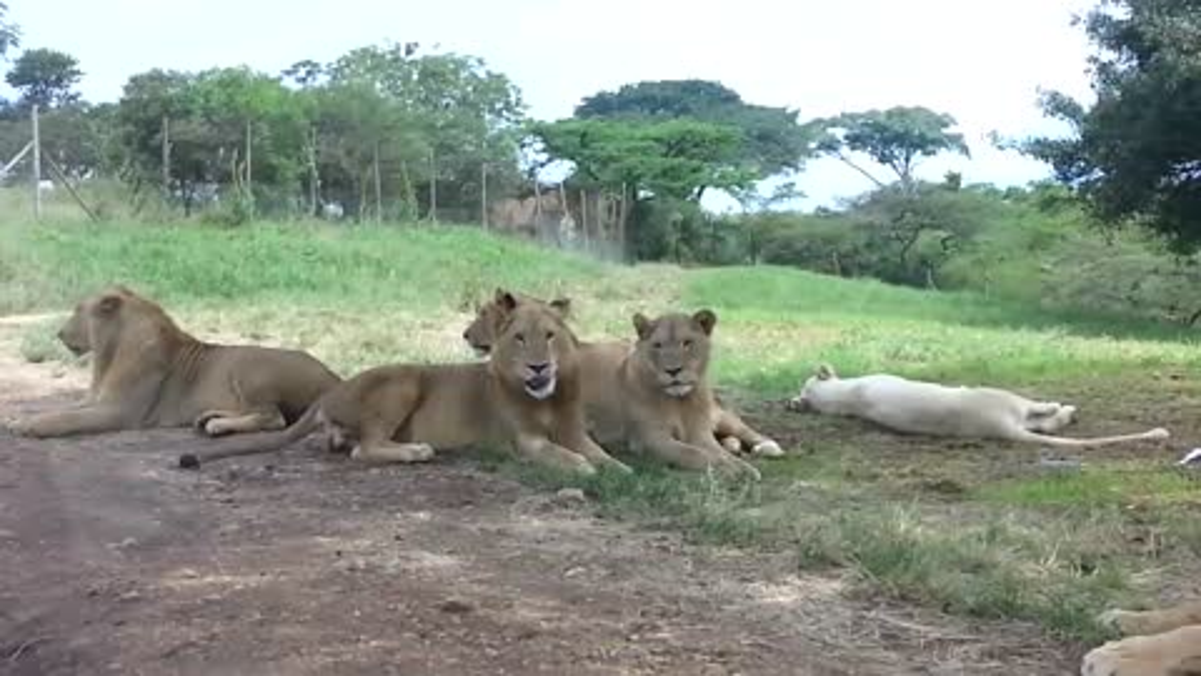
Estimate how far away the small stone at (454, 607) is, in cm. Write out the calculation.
Endpoints: (438, 606), (473, 606)
True span ≈ 8.5 cm
Span in pixels = 473 − 438 = 35 px
Focal length ≈ 1700 px
Depth = focal length × true span / span in pixels = 1700 × 8.5 / 35 = 412.9 cm
